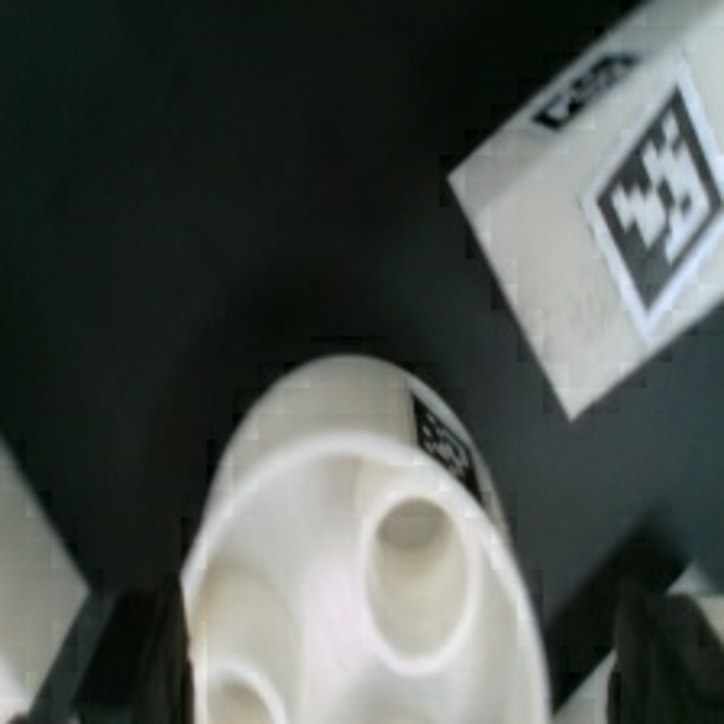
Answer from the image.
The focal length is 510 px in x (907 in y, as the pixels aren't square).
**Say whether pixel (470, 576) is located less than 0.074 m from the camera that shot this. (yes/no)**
no

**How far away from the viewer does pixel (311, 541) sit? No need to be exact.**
around 0.16 m

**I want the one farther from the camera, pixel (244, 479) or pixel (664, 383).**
pixel (664, 383)

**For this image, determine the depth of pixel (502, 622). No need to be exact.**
around 0.15 m

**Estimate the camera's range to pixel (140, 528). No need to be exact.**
around 0.16 m

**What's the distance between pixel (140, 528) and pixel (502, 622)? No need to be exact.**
around 0.11 m

